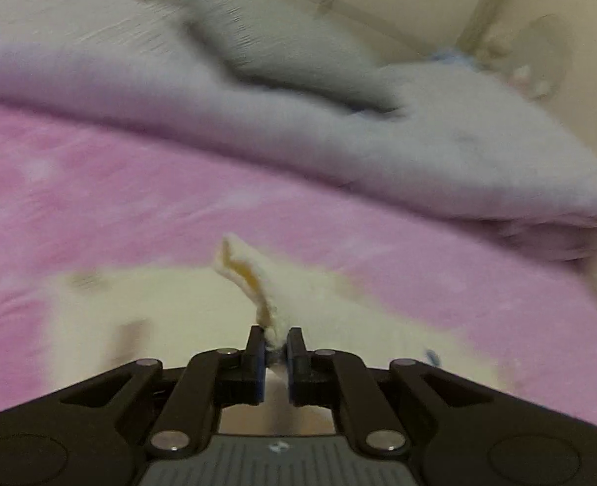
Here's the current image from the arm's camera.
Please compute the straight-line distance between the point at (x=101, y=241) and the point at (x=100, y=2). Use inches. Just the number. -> 25.6
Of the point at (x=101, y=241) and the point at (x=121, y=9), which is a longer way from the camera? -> point at (x=121, y=9)
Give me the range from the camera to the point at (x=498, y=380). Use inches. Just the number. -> 16.7
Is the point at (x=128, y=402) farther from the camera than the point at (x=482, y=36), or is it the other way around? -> point at (x=482, y=36)
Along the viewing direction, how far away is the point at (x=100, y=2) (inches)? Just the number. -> 23.8
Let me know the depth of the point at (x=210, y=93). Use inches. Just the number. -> 19.5
